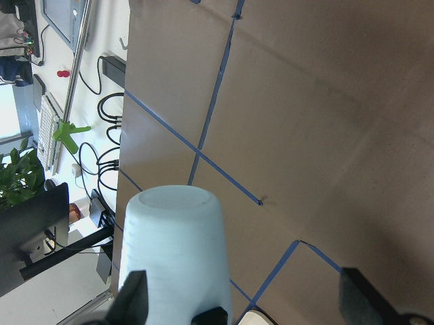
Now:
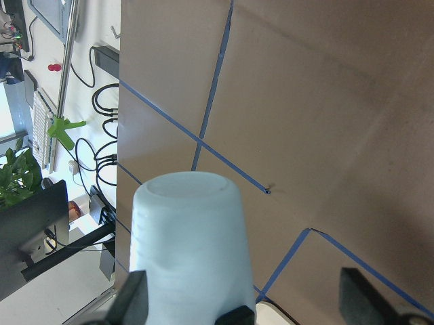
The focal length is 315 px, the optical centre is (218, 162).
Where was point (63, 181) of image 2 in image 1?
[65, 183]
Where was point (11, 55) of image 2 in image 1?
[22, 59]
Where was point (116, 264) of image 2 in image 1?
[112, 267]
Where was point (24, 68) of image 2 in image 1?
[34, 72]
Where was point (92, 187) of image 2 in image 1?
[93, 190]
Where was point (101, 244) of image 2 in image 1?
[99, 246]
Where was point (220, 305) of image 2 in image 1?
[198, 303]
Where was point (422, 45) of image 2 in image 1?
[404, 74]
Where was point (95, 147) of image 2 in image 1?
[99, 152]
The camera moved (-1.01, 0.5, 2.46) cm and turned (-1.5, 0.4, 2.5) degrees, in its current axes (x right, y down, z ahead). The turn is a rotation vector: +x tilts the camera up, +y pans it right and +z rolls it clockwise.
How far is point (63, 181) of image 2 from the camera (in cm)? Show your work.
Match in image 1: (65, 183)
Lens distortion: small
Corrected for the turn = (65, 183) rotated by (1.5, -0.4, -2.5) degrees = (63, 181)
Shift in x = 63 - 63 = 0 px, too small to triangulate
Depth ≈ 95.0 cm
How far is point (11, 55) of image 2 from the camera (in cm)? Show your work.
Match in image 1: (22, 59)
Lens distortion: small
Corrected for the turn = (22, 59) rotated by (1.5, -0.4, -2.5) degrees = (13, 58)
Shift in y = 58 - 55 = 3 px, too small to triangulate
Depth ≈ 139.1 cm
